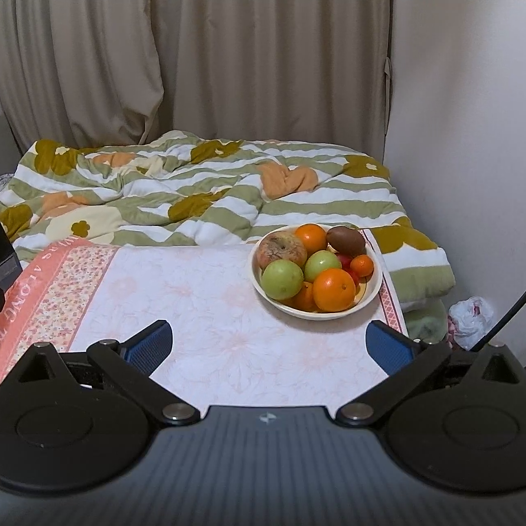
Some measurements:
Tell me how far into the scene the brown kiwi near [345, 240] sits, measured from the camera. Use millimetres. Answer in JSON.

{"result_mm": 449}

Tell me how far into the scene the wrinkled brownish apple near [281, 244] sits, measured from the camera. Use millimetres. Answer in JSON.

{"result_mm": 427}

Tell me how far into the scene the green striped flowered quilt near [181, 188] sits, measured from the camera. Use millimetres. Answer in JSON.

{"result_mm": 1060}

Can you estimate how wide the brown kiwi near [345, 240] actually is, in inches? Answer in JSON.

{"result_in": 1.6}

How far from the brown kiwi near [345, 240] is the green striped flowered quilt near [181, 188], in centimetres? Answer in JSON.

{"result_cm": 77.3}

